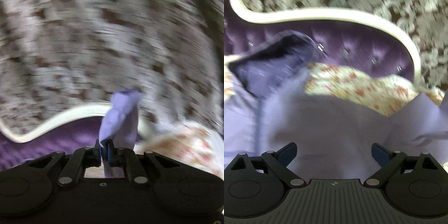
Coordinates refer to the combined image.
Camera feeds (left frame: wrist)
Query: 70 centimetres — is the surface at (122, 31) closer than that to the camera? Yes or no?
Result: yes
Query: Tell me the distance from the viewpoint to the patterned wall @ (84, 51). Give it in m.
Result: 0.350 metres
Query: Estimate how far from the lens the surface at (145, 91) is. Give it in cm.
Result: 37.7 centimetres
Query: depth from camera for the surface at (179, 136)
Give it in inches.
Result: 14.1 inches
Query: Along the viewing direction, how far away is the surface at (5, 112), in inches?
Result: 21.0 inches
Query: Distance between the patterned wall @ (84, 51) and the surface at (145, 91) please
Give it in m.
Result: 0.219 metres
